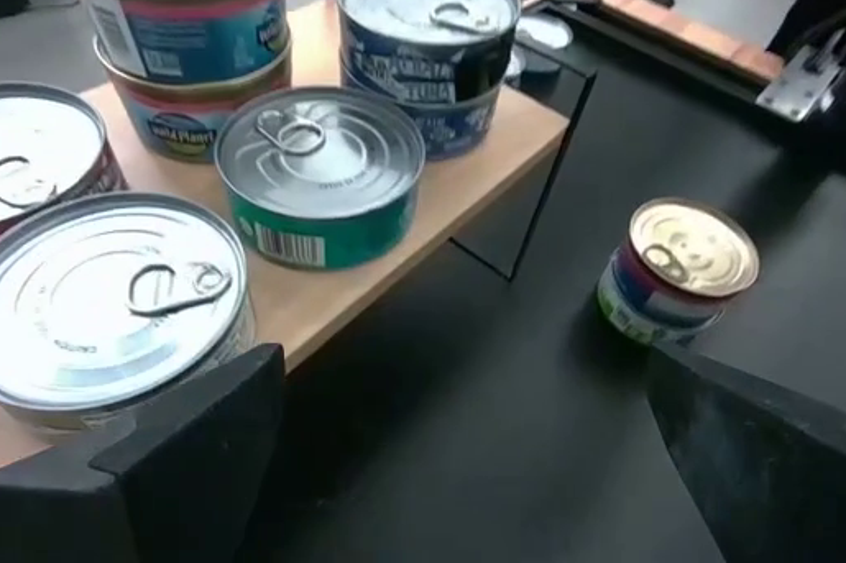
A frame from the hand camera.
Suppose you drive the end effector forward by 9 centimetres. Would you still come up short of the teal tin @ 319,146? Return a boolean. true
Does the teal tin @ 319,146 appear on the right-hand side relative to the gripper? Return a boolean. false
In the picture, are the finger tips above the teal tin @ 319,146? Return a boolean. false
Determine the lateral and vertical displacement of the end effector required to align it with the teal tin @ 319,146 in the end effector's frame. 5.3 centimetres left, 2.8 centimetres up
